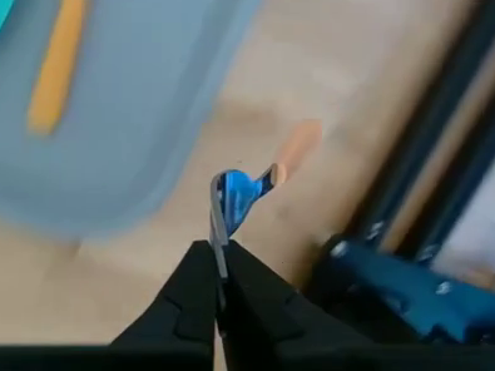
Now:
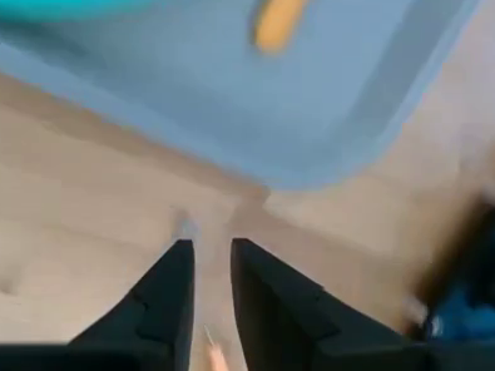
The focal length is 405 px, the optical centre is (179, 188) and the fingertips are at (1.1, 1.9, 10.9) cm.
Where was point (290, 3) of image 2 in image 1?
[51, 94]
